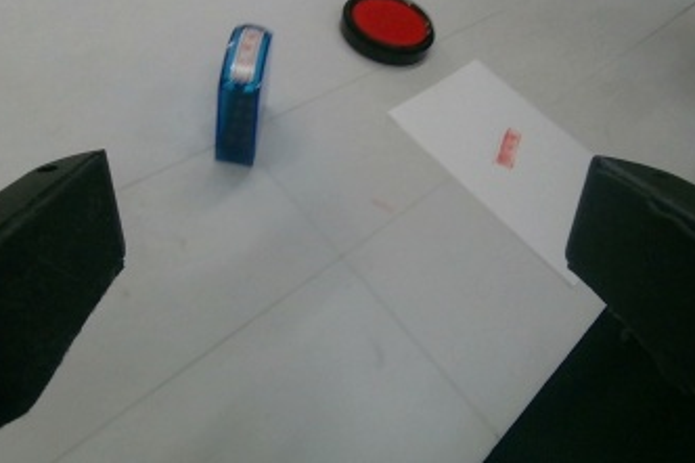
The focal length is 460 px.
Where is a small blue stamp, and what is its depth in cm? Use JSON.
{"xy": [243, 95], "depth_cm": 21.3}
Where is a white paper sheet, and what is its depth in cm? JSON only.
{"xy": [499, 170], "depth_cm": 28.4}
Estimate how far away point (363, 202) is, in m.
0.250
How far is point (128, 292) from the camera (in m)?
0.198
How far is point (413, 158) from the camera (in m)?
0.275
